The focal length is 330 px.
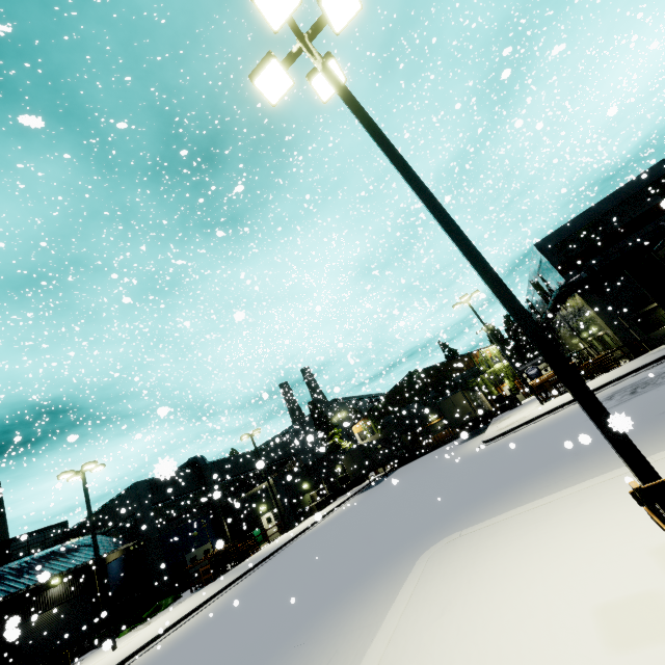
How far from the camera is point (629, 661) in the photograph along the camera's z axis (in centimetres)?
298

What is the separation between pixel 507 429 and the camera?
21.3 metres

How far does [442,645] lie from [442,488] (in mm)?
12338

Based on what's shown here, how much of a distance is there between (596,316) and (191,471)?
4007 centimetres

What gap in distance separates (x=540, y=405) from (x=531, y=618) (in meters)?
24.5

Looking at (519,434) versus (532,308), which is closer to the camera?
(519,434)

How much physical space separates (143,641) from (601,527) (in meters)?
20.4

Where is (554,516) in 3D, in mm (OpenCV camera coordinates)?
(4311, 3584, 6461)

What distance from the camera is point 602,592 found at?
3.94 metres

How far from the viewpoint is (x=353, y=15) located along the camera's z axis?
6.38 meters

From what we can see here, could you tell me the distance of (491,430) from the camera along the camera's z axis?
83.5 feet

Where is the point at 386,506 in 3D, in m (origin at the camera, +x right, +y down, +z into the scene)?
(3.06, 9.96, 19.03)

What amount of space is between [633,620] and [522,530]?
347 centimetres

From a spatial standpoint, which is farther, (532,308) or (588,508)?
(532,308)

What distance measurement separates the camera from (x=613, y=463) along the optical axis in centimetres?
822

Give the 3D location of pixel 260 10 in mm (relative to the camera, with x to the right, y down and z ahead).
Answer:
(-1234, -5497, 5684)

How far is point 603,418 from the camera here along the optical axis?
3.59 metres

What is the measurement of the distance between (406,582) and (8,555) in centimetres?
3998

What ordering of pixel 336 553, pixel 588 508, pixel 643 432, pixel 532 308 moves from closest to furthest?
1. pixel 588 508
2. pixel 643 432
3. pixel 336 553
4. pixel 532 308

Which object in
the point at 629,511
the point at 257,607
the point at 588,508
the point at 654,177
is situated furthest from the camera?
the point at 654,177

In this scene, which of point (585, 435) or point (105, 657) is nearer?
point (585, 435)

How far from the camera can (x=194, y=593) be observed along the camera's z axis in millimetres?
24234

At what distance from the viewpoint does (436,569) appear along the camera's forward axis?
6863 millimetres
